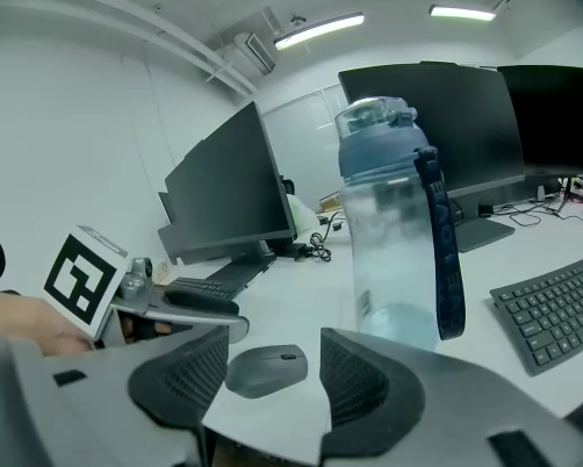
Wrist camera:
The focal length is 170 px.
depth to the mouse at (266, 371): 0.172 metres.
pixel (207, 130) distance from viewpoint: 1.894 metres.
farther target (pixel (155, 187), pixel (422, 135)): Pixel (155, 187).
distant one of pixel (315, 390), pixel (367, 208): Pixel (315, 390).
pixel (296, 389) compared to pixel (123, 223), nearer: Pixel (296, 389).
